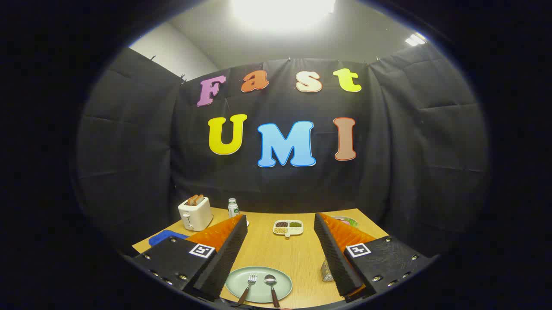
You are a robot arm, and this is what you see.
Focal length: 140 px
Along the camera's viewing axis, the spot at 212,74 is 101.5 cm out.
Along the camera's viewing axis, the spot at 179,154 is 104.1 cm out.
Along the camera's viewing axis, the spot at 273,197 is 93.3 cm out.
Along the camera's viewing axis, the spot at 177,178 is 105.4 cm out.
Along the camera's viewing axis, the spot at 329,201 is 88.4 cm out.
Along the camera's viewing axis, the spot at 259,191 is 94.3 cm out.
